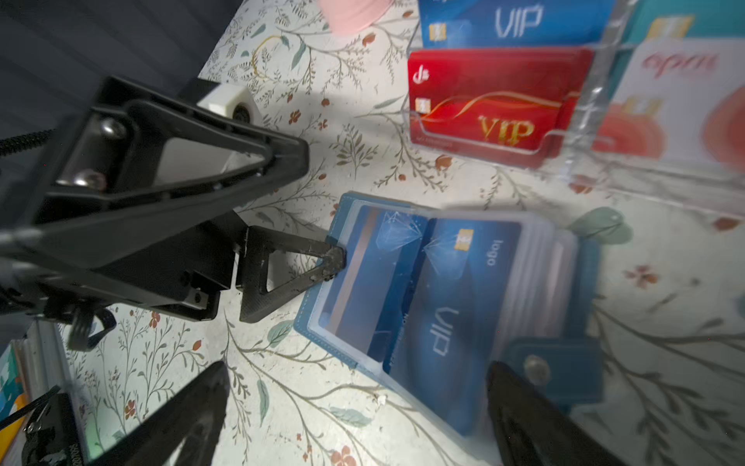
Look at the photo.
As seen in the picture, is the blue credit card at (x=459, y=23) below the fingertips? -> no
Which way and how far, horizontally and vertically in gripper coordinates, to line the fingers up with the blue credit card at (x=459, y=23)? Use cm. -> 5.8 centimetres right and 11.7 centimetres up
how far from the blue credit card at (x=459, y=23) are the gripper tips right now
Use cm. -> around 17.5 centimetres
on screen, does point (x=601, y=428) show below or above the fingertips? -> below
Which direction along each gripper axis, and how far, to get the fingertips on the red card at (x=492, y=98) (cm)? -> 7.6 centimetres right, 8.2 centimetres up and 9.6 centimetres forward
